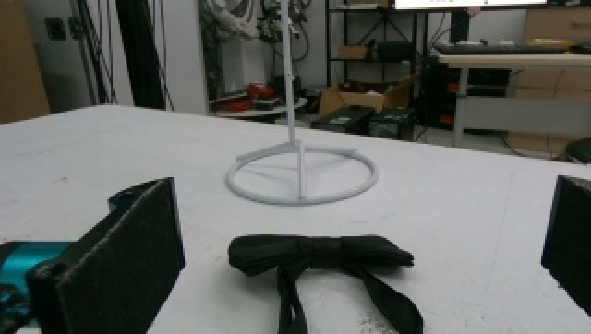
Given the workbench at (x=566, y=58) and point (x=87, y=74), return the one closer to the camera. The workbench at (x=566, y=58)
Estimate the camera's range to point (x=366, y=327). 18.2 centimeters
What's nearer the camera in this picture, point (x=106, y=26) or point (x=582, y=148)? Point (x=582, y=148)
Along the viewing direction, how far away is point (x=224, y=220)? 29.1 centimeters
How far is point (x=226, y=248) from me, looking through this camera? 25.6 centimeters
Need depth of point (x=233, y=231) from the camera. 27.6 centimeters
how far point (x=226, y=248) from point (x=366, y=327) 10.9 centimeters
